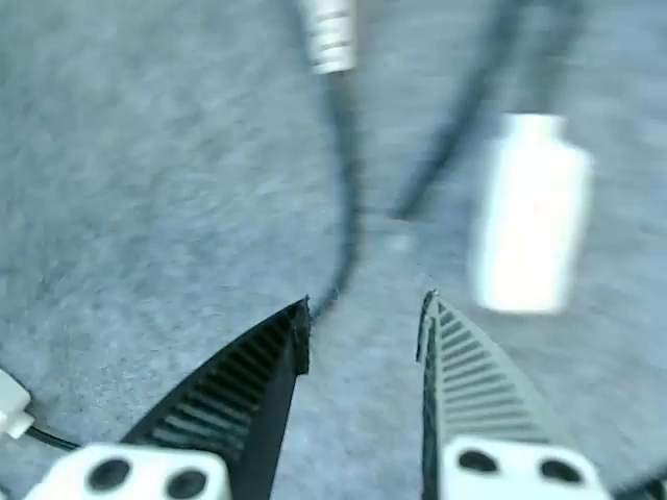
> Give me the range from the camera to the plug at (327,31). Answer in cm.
approximately 14.0 centimeters
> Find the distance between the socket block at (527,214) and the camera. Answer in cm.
approximately 15.1 centimeters
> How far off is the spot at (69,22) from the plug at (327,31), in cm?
approximately 8.2 centimeters
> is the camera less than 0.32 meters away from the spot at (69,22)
yes
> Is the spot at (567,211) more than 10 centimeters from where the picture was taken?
yes
